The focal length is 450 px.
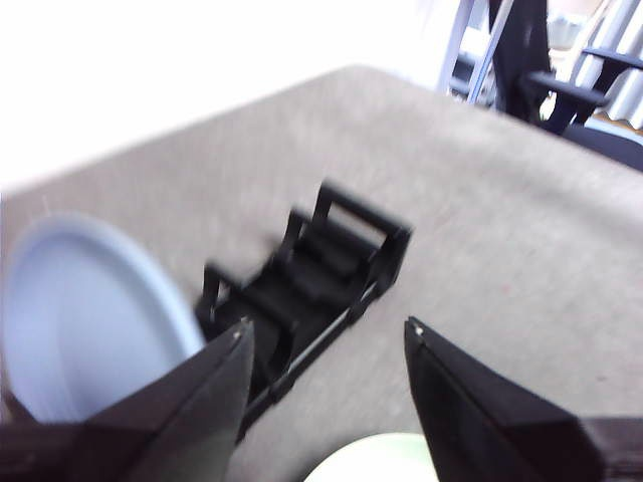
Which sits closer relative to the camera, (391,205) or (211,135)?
(391,205)

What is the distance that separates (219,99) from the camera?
2.485ft

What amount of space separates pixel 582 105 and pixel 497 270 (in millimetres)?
919

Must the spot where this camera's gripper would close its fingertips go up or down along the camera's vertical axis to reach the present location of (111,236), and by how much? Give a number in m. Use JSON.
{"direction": "up", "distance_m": 0.030}

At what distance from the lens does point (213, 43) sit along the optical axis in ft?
2.26

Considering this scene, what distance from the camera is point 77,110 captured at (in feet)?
1.87

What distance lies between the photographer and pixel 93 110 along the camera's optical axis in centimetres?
58.7

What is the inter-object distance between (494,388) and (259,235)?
480 millimetres

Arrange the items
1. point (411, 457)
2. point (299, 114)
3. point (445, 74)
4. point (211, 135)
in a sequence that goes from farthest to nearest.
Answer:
point (445, 74)
point (299, 114)
point (211, 135)
point (411, 457)

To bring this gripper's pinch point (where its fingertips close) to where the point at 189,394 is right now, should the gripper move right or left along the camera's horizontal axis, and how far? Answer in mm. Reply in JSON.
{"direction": "left", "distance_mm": 27}

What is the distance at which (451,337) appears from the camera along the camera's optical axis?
1.556 ft

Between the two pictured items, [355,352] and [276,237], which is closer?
[355,352]

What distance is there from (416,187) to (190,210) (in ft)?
1.07

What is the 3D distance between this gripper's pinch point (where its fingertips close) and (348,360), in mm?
318

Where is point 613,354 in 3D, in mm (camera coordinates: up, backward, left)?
(-120, -486, -301)

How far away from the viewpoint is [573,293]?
550 mm

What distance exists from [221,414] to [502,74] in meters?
1.58

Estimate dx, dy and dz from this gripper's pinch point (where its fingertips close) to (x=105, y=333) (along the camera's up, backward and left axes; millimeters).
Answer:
(-33, -167, 146)

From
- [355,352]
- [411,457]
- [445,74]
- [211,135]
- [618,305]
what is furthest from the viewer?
[445,74]

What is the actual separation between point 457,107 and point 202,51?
500mm

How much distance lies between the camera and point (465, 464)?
0.08 meters

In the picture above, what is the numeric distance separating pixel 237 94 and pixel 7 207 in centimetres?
39.7

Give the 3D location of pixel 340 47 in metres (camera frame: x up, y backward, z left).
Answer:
(0.409, -0.963, -0.023)

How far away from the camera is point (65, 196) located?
0.55 m

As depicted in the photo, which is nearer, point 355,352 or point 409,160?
point 355,352

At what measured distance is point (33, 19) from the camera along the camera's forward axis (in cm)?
47.9

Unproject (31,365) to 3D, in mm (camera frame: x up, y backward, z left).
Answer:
(-87, -324, 211)
